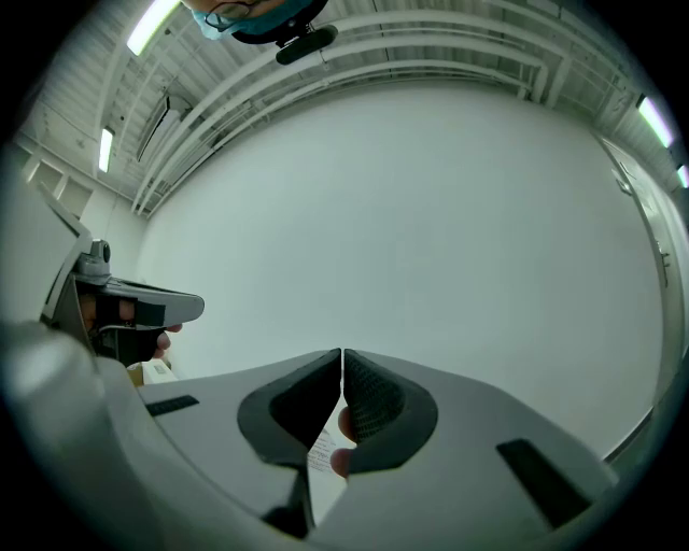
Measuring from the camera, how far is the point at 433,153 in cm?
46.7

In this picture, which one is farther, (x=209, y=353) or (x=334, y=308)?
(x=209, y=353)

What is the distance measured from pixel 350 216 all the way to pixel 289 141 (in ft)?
2.503

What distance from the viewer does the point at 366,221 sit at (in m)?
0.466

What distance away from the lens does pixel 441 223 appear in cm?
39.6

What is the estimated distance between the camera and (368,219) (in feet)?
1.529

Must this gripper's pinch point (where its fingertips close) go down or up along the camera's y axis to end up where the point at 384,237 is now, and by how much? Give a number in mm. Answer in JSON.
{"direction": "up", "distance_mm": 153}

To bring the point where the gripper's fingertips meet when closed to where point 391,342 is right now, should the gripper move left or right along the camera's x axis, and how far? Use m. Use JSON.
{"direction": "right", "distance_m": 0.116}

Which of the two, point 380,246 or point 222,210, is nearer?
point 380,246

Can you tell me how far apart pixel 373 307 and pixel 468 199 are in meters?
0.426

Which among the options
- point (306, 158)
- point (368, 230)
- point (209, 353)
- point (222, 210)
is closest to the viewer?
point (368, 230)

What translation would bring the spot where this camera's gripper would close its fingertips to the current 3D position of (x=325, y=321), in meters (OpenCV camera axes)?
(-0.044, 0.074, 0.311)

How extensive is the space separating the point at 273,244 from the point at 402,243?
434 mm

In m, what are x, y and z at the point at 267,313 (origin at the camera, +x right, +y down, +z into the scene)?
(-0.248, 0.129, 0.483)

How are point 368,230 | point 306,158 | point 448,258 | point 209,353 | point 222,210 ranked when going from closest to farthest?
point 448,258 < point 368,230 < point 209,353 < point 306,158 < point 222,210

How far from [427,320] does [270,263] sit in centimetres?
51.1

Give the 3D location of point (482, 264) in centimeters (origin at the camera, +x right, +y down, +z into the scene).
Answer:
(34.8, -2.4, 33.6)

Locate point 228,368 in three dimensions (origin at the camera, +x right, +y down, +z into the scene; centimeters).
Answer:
(-43.7, 35.9, 48.2)

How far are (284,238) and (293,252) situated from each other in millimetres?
77

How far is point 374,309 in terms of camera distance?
1.279 ft

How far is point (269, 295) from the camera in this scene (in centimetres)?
50.0

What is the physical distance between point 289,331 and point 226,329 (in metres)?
0.315

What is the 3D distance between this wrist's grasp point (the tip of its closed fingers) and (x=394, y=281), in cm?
31.8

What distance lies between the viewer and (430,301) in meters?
0.355

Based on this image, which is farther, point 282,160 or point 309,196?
point 282,160

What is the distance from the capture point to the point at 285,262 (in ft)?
1.689

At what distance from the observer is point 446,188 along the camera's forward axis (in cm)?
41.8
